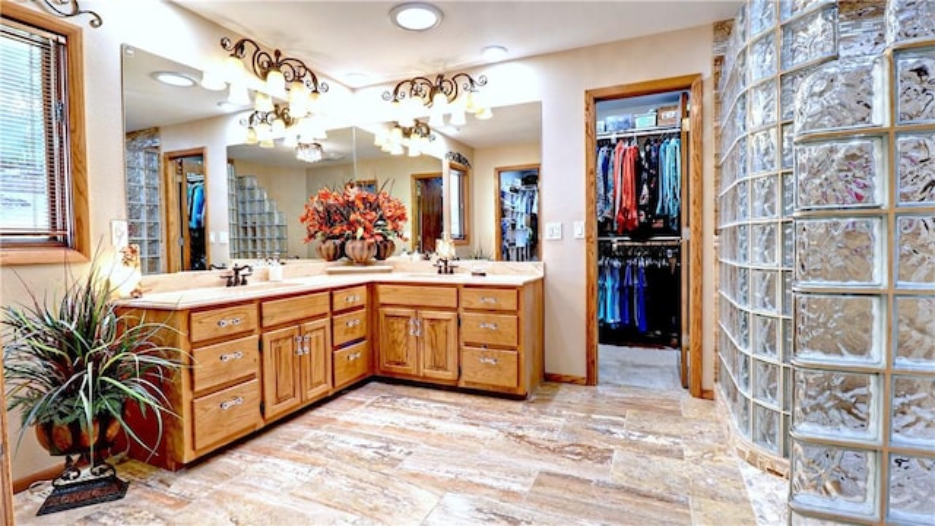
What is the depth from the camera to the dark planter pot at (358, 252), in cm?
363.4
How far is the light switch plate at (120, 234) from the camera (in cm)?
223.8
